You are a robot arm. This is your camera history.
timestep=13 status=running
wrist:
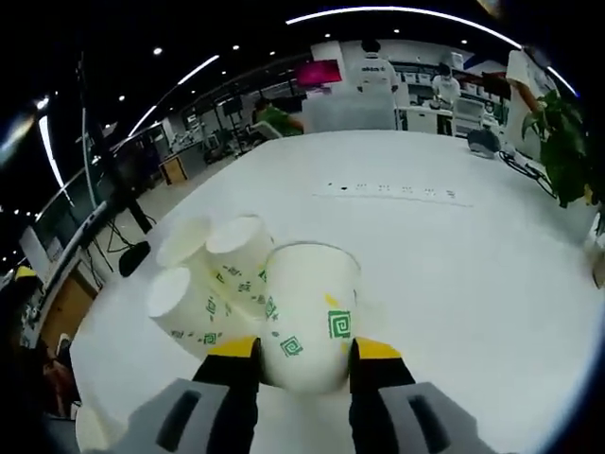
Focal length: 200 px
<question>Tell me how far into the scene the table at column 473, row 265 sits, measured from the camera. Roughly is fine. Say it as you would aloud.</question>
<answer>One hundred seventy millimetres</answer>
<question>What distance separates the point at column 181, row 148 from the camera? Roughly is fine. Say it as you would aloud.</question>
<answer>Three thousand nine hundred eight millimetres</answer>
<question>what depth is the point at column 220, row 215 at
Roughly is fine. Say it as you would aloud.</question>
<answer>Three hundred eighty-seven millimetres</answer>
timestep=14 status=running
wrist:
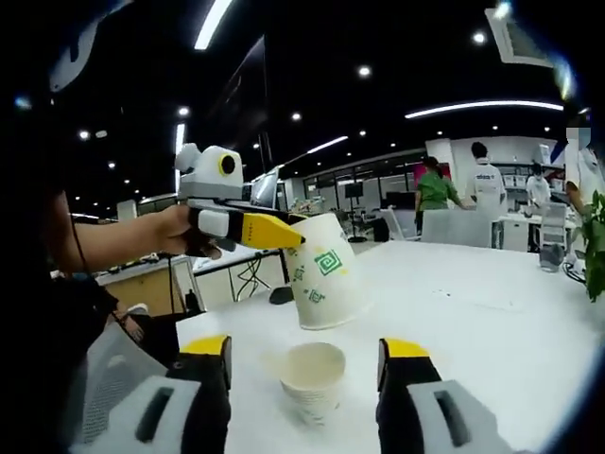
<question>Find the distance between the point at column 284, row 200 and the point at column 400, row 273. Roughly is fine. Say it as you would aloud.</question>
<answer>Five thousand one hundred fifty-nine millimetres</answer>
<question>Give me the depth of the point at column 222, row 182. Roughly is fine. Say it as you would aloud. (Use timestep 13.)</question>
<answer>Five hundred seventy-six millimetres</answer>
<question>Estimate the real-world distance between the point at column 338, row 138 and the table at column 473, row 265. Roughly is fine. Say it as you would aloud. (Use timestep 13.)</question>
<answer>Six hundred ninety-two millimetres</answer>
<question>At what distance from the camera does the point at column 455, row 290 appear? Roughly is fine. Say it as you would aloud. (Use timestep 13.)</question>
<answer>One hundred fifty-eight millimetres</answer>
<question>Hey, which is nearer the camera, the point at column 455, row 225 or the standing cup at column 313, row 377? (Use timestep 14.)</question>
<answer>The standing cup at column 313, row 377</answer>
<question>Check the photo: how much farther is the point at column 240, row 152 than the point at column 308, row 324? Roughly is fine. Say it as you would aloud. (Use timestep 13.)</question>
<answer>Four thousand fifty-nine millimetres</answer>
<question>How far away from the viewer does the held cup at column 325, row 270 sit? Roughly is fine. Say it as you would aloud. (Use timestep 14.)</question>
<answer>One hundred fifty millimetres</answer>
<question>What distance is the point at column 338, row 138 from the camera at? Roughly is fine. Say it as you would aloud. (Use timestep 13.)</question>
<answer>Seven hundred one millimetres</answer>
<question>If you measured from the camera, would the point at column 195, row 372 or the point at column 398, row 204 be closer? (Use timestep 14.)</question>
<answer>The point at column 195, row 372</answer>
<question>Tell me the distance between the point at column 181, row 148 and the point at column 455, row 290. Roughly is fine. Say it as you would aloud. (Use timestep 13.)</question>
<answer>Five thousand five hundred fifteen millimetres</answer>
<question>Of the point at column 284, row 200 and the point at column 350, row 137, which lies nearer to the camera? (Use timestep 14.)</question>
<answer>The point at column 350, row 137</answer>
